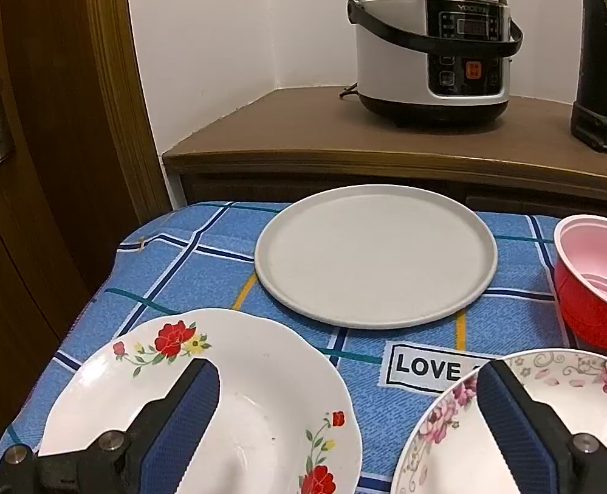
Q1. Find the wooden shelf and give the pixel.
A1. <463, 146>

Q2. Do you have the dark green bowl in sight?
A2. Nope

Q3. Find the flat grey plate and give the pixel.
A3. <376, 253>

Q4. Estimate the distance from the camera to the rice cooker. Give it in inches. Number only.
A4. 14.0

